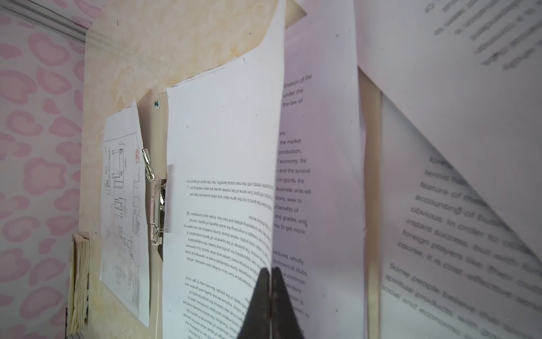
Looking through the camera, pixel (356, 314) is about 11.1 cm away.
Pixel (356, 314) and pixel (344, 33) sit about 15.8 cm from each other.
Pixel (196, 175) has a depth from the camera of 19.9 cm.
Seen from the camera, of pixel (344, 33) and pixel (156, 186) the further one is pixel (156, 186).
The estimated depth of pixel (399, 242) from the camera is 10.3 cm.
